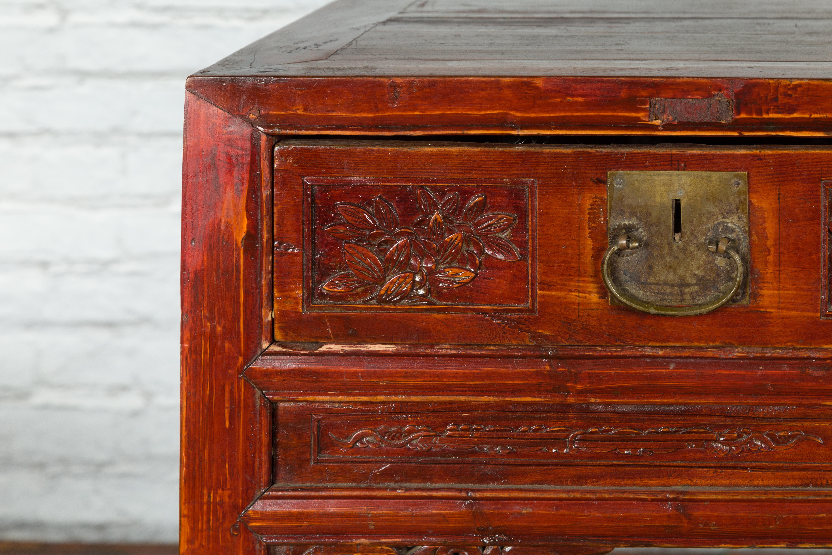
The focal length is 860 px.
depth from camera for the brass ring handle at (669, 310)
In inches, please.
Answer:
20.1 inches.
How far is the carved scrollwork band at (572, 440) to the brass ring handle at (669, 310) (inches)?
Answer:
3.9 inches.
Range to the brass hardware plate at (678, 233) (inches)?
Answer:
20.0 inches.
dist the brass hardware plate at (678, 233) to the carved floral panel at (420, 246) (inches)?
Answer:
6.0 inches.
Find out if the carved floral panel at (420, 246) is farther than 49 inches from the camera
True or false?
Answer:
False.
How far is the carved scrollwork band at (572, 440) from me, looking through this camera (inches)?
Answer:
21.0 inches.
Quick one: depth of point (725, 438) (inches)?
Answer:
20.8 inches.
